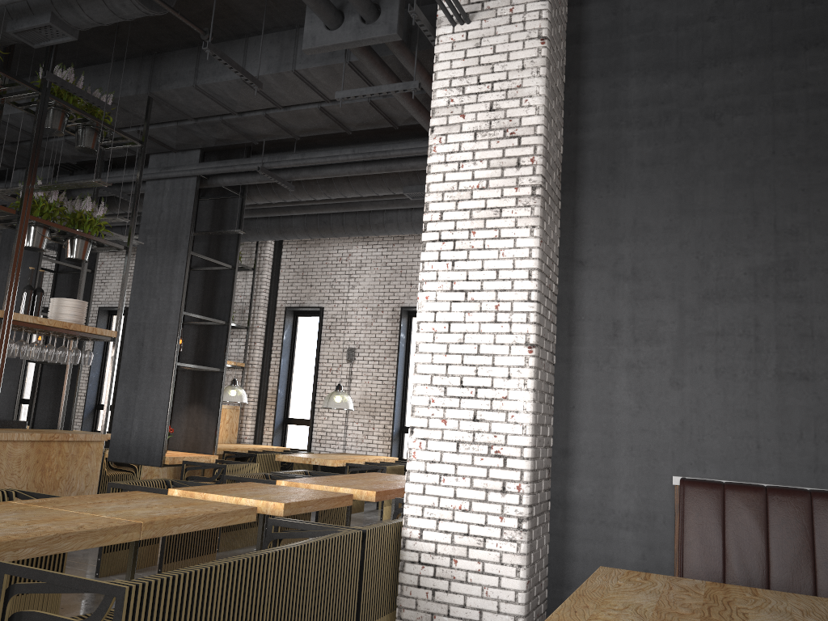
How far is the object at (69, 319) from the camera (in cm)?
688.2
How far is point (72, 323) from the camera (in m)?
6.862
